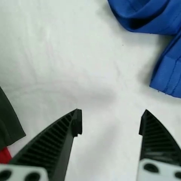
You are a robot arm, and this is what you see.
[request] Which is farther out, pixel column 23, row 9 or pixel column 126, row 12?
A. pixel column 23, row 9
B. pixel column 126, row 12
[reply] A
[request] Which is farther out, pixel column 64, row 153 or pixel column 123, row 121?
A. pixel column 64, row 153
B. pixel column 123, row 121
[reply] B
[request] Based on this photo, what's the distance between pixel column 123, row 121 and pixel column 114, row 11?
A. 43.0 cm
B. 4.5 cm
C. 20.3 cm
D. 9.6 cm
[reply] D
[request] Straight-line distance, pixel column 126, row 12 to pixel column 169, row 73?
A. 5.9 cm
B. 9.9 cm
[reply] A
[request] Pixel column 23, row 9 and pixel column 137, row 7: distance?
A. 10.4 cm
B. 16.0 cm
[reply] A
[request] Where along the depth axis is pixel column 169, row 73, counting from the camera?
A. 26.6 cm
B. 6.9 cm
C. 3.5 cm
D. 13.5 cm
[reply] D
